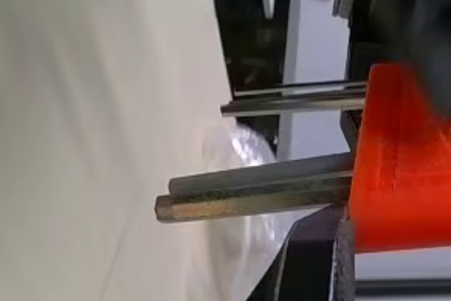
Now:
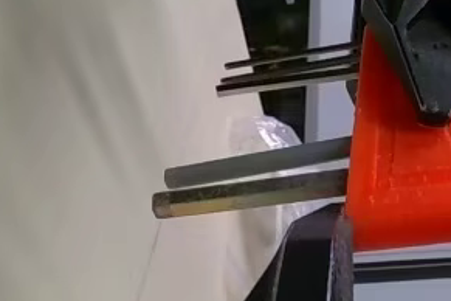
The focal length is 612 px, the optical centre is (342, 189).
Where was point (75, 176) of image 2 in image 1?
[42, 176]
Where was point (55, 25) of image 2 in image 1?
[31, 24]
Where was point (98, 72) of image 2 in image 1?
[72, 73]
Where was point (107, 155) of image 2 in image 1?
[77, 158]
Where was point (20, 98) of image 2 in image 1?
out of view
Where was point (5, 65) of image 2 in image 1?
out of view
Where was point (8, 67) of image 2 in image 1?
out of view
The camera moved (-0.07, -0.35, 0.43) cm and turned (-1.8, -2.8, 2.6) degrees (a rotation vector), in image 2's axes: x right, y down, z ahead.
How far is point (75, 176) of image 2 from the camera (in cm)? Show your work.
Match in image 1: (42, 176)
Lens distortion: small
Corrected for the turn = (42, 176) rotated by (1.8, 2.8, -2.6) degrees = (77, 170)
Parallax in y = 170 - 176 = -6 px, too small to triangulate
Depth by eye ≈ 32.4 cm
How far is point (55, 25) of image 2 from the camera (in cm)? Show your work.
Match in image 1: (31, 24)
Lens distortion: small
Corrected for the turn = (31, 24) rotated by (1.8, 2.8, -2.6) degrees = (58, 21)
Parallax in y = 21 - 25 = -4 px, too small to triangulate
Depth by eye ≈ 31.4 cm
